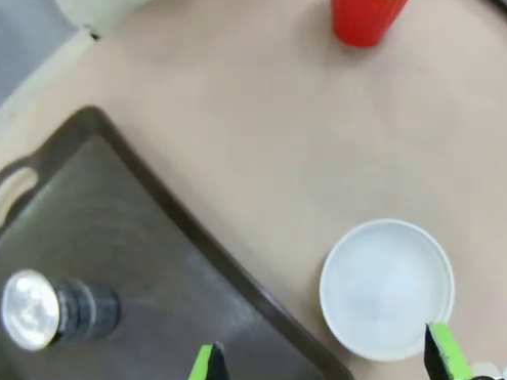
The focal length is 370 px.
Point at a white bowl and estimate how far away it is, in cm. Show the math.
Location: (386, 283)
Edge pixels: (342, 342), (430, 236)
Apparent span = sqrt((430 - 342)**2 + (342 - 236)**2) = 138 px
Real span ~ 11.1 cm
Distance = focal length * real span / apparent span = 370 * 11.1 / 138 = 29.8 cm
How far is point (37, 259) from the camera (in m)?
0.293
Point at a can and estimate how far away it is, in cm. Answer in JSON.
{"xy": [45, 311], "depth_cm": 18.5}
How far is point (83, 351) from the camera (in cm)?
28.3
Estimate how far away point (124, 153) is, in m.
0.316
